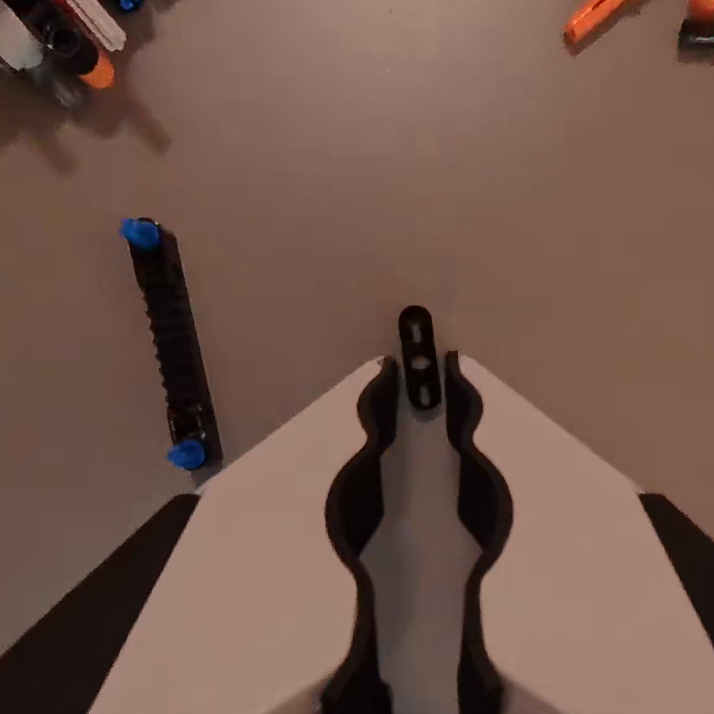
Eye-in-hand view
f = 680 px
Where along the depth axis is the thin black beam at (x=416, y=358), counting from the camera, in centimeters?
15.2
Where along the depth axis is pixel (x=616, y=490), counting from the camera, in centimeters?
9.1
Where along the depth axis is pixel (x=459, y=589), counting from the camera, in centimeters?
15.2
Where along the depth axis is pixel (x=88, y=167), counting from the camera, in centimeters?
16.8
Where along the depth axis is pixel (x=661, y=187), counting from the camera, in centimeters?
15.2
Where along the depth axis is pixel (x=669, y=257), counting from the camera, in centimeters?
15.1
